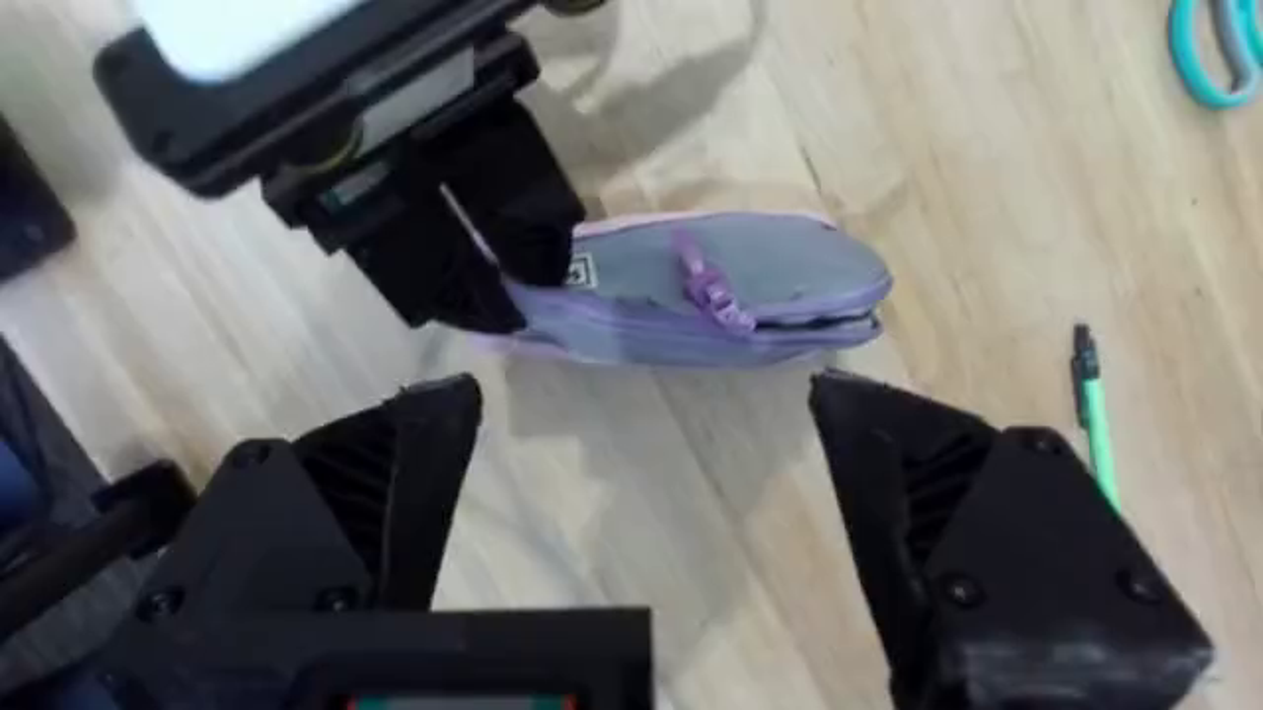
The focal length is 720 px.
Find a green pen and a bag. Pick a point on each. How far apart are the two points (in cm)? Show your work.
Green pen: pixel (1086, 365), depth ≈ 43.0 cm
Bag: pixel (703, 288), depth ≈ 32.5 cm
Difference across the image ≈ 24.0 cm
Depth difference = 43.0 − 32.5 = 10.5 cm
Distance = √(difference across the image² + depth difference²) = √(24.0² + 10.5²) = 26.2 cm
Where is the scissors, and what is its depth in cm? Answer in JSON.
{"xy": [1234, 40], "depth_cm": 40.0}
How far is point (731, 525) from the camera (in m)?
0.448
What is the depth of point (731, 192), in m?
0.411
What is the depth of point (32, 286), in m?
0.404
